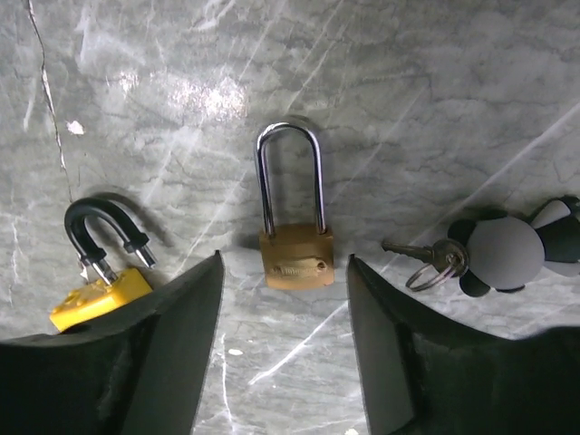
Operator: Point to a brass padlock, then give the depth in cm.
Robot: (295,258), 15 centimetres
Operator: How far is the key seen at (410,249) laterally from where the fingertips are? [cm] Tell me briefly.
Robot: 5 centimetres to the right, approximately.
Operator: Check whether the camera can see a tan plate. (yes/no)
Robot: no
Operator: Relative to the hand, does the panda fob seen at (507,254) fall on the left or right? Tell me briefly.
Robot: For the panda fob seen at (507,254), it's right.
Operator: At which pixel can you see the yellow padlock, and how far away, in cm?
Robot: (95,297), 16 centimetres
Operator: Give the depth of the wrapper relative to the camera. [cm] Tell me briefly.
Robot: There isn't a wrapper in this view.
